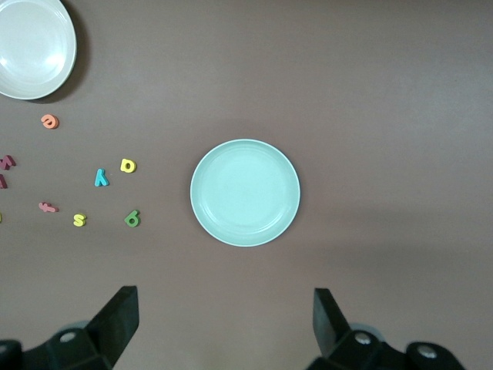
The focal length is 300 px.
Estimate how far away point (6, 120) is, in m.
0.565
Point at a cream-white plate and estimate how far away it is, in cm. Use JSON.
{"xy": [38, 42], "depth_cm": 53.3}
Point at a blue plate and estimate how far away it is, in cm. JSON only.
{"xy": [245, 183], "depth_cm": 55.7}
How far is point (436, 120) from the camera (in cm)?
52.9
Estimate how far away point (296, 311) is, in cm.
60.1
